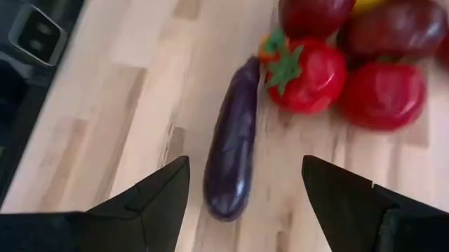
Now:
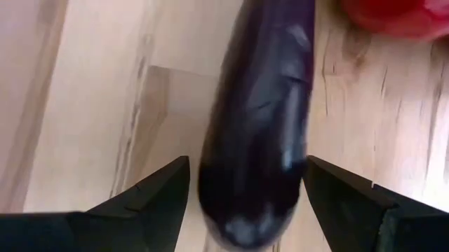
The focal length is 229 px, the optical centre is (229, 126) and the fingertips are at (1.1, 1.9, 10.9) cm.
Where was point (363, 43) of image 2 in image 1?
[288, 116]
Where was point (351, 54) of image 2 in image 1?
[281, 122]
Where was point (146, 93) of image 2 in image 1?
[172, 141]
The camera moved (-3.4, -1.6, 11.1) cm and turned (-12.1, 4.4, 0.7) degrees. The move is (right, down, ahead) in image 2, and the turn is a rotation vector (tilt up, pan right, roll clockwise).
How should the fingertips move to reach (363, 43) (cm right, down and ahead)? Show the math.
In image 1: (288, 116)
Lens distortion: small
Without the rotation = (288, 116) rotated by (12.1, -4.4, -0.7) degrees = (271, 66)
Shift in x = 271 - 363 = -92 px
Pixels from centre = 271 - 229 = 42 px
Depth = (focal length * move right - pixels from centre * move ahead) / shift = (229 * (-3.4) - 42 * 11.1) / (-92) = (-778.6 - 466.2) / (-92) = -1244.8 / (-92) = 13.5 cm
Right of the camera: about 8.1 cm
Down from the camera: about -5.0 cm
Offset = (right, down, depth) - fingertips = (8.1, -5.0, 13.5) - (1.1, 1.9, 10.9) = (7.0, -6.9, 2.6) cm
If I closed now, would that point be between the fingertips? no
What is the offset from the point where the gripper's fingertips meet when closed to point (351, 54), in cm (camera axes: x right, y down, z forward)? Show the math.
In image 1: (281, 122)
Lens distortion: small
Without the rotation = (281, 122) rotated by (12.1, -4.4, -0.7) degrees = (264, 73)
Shift in x = 264 - 351 = -87 px
Pixels from centre = 264 - 229 = 35 px
Depth = (focal length * move right - pixels from centre * move ahead) / shift = (229 * (-3.4) - 35 * 11.1) / (-87) = (-778.6 - 388.5) / (-87) = -1167.1 / (-87) = 13.4 cm
Right of the camera = (x - centre x) * depth / focal length = (351 - 229) * 13.4 / 229 = 7.1 cm
Down from the camera = (y - centre y) * depth / focal length = (54 - 126) * 13.4 / 229 = -4.2 cm
Offset = (right, down, depth) - fingertips = (7.1, -4.2, 13.4) - (1.1, 1.9, 10.9) = (6.0, -6.1, 2.5) cm
If I closed now, would that point be between the fingertips? no
